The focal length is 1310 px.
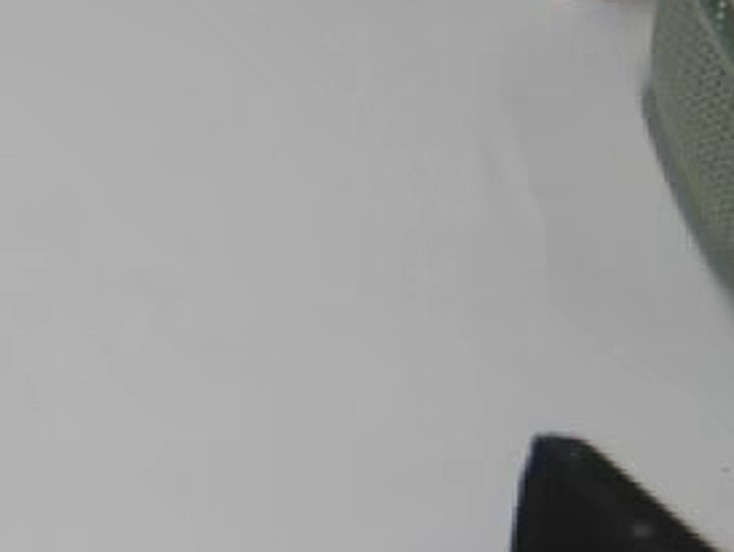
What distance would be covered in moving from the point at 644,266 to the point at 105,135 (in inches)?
7.77

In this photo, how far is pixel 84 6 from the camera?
524 mm

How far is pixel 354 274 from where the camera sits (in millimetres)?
454

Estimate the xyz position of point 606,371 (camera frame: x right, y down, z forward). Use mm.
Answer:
(76, 30, 442)

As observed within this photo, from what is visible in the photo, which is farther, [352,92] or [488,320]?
[352,92]

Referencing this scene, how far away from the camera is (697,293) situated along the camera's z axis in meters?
0.467

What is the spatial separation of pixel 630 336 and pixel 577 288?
0.079 ft

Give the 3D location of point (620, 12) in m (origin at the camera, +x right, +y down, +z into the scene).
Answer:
(0.104, -0.110, 0.559)

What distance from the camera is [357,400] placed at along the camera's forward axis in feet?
1.384

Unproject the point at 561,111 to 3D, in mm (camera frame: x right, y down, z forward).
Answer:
(74, -64, 518)

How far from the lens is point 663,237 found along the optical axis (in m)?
0.482

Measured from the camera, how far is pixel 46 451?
15.49 inches

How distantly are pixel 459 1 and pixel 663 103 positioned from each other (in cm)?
11.2

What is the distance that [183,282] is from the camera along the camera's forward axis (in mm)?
442

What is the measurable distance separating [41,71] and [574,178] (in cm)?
20.6

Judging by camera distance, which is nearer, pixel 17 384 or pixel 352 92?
pixel 17 384

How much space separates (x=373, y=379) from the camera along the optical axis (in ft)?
1.404

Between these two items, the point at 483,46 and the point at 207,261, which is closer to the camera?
the point at 207,261

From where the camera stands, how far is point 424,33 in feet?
1.762

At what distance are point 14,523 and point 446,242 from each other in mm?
179
